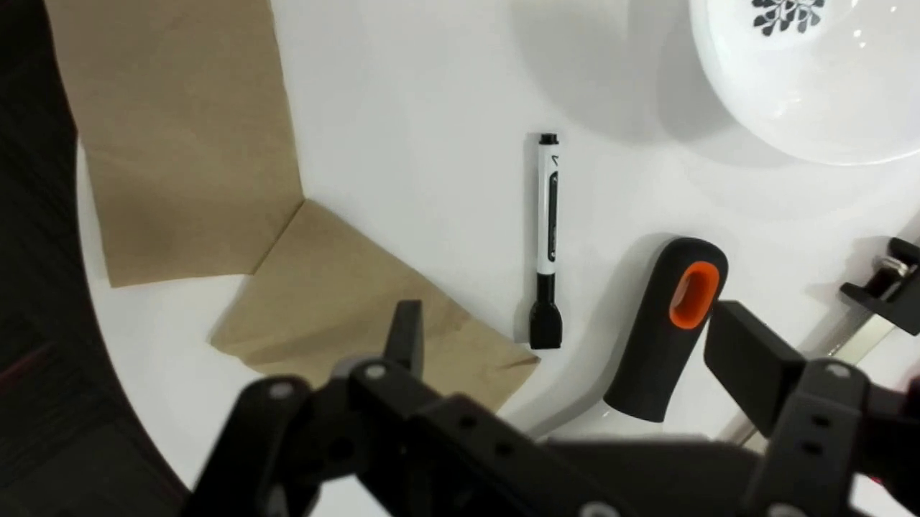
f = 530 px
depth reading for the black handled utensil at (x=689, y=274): 288 millimeters
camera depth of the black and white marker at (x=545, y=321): 305 millimeters
